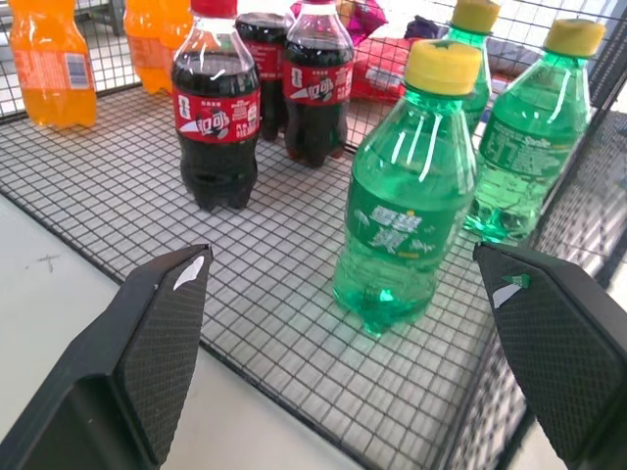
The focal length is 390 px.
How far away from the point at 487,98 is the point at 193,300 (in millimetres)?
269

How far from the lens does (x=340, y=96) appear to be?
33.6 centimetres

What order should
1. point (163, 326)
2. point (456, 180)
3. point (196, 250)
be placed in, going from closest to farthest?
point (163, 326) → point (196, 250) → point (456, 180)

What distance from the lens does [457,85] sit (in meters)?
0.16

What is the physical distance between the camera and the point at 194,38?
25.1 centimetres

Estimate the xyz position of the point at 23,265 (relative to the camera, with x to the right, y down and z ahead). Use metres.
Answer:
(-0.193, 0.021, 0.257)

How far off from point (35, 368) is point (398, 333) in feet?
0.69

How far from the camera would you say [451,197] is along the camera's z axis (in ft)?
0.58

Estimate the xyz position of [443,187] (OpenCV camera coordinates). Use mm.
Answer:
(61, -21, 174)

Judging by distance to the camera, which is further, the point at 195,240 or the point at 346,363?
the point at 195,240

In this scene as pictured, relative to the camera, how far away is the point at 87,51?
373 millimetres

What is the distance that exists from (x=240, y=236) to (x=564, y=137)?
237 millimetres

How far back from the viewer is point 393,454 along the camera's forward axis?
0.19m

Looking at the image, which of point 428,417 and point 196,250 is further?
point 428,417

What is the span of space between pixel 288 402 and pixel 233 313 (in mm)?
68

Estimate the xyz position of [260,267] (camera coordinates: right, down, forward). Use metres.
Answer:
(-0.036, 0.024, 0.281)

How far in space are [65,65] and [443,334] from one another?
0.40 meters

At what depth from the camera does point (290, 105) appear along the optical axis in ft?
1.11

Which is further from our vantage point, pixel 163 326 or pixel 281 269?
pixel 281 269

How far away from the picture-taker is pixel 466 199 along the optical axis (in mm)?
182

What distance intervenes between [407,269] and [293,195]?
0.570ft

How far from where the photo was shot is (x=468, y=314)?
268mm

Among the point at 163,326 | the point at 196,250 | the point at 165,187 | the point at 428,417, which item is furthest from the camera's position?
the point at 165,187
